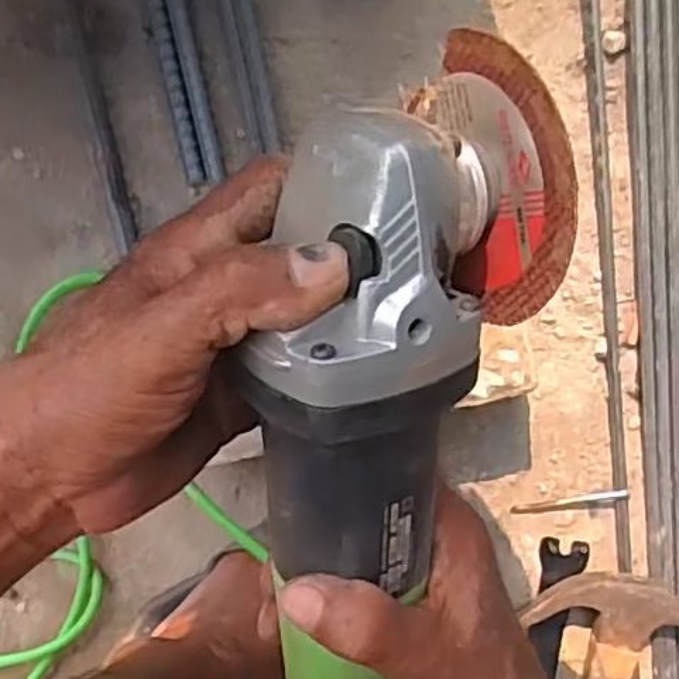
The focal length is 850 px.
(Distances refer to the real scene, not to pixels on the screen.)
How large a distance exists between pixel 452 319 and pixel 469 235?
1.11 inches

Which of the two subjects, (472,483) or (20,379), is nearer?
(20,379)

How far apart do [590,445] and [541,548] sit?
0.246ft

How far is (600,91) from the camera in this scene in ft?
1.726

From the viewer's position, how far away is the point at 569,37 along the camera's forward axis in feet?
1.792

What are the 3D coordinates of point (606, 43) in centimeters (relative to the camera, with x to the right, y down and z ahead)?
(16.8, -18.2, 53.9)

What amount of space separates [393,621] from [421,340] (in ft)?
0.345

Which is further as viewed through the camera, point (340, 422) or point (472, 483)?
point (472, 483)

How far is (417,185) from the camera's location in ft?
0.789

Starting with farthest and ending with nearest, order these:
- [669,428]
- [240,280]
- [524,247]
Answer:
1. [669,428]
2. [524,247]
3. [240,280]

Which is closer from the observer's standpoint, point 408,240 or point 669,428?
point 408,240

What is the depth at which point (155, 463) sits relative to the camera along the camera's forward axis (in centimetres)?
28.7

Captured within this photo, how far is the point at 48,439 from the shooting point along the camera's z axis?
0.249 meters

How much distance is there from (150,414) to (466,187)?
4.52 inches

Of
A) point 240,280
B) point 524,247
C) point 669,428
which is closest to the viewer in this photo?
point 240,280

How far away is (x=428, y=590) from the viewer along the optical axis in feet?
1.042

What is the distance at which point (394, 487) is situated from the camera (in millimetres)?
281

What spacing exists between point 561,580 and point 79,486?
1.204ft

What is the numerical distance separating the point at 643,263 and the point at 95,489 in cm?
38.1

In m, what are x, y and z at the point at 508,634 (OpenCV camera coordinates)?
(0.066, 0.115, 0.315)

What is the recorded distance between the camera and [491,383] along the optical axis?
0.460 m

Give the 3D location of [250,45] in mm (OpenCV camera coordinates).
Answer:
(-51, -173, 541)

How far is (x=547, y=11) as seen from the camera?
0.548m
